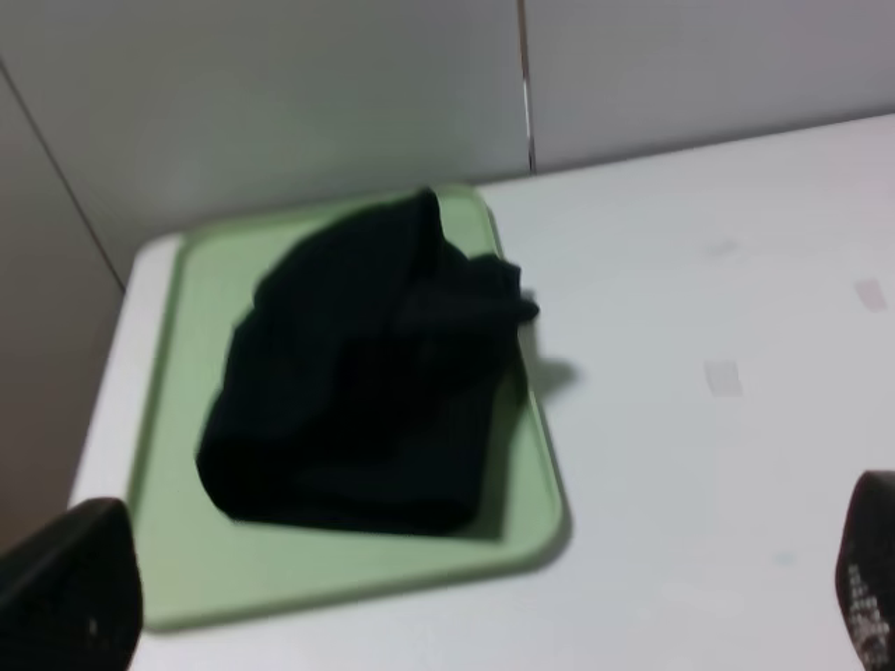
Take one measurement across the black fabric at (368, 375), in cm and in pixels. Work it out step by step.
Physical size ≈ 23.1 cm
Edge pixels: (323, 526), (425, 192)
Size in pixels = sqrt((425 - 323)^2 + (526 - 192)^2) = 349 px
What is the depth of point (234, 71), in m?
0.640
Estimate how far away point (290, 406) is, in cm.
48.8
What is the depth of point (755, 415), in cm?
52.2
